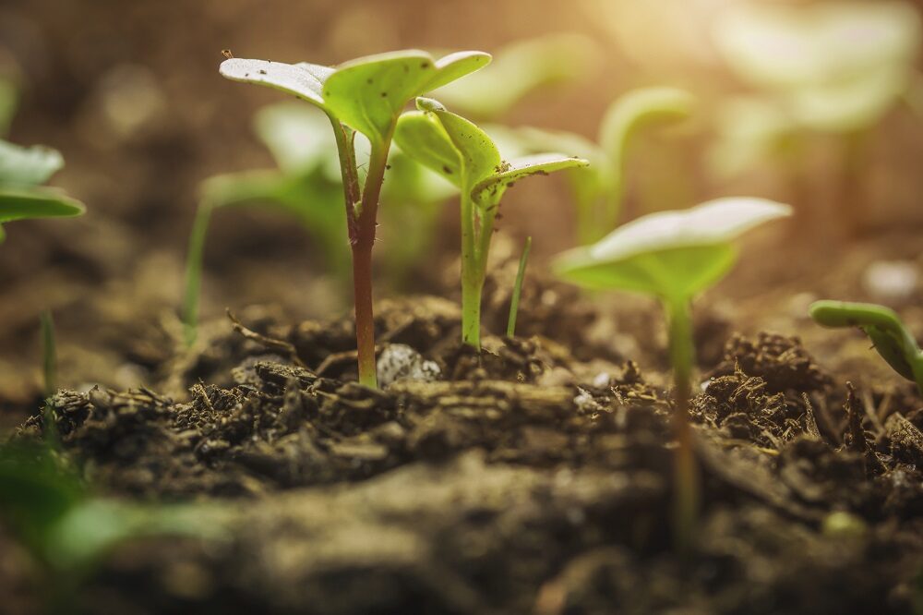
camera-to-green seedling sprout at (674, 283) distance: 12.5 centimeters
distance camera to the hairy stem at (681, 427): 12.6 centimeters
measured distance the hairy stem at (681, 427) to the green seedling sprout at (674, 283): 1.7 centimeters
